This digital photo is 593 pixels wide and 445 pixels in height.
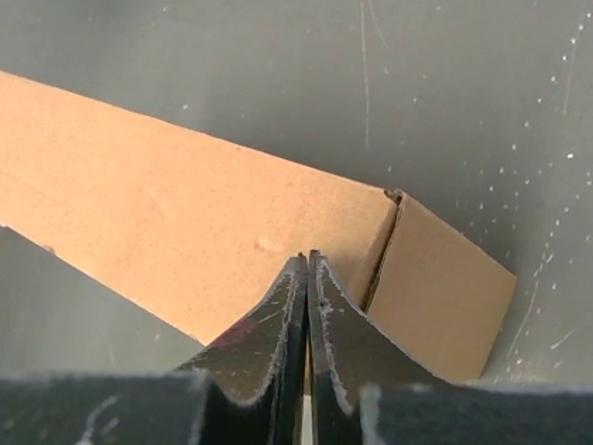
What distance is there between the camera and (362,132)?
1.209 ft

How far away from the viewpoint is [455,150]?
0.332 meters

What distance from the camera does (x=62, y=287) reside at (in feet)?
1.647

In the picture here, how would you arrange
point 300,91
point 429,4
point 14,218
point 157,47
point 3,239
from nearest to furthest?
point 14,218, point 429,4, point 300,91, point 157,47, point 3,239

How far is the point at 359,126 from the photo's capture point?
14.56 inches

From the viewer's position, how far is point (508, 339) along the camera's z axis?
11.78 inches

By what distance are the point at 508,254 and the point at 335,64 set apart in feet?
0.590

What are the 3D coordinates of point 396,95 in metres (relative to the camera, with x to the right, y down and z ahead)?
(0.066, -0.084, 0.359)

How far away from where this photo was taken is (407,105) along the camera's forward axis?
1.160 ft

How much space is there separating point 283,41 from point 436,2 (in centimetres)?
12.1

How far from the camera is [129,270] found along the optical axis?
0.609ft

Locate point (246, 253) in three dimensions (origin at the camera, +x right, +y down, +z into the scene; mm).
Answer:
(-15, 9, 168)

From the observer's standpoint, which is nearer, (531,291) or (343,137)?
(531,291)

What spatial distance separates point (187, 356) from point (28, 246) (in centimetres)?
22.7

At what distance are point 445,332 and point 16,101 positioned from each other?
8.58 inches

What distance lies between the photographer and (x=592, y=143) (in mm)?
291

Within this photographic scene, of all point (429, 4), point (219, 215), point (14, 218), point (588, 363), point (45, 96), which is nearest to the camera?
point (219, 215)

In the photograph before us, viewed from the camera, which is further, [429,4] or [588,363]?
[429,4]

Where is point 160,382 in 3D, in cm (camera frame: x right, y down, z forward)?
(-0.8, 1.0, 3.5)

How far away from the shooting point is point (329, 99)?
386 millimetres

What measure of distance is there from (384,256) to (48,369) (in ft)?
1.405

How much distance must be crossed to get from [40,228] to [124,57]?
13.59 inches

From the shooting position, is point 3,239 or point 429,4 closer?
point 429,4
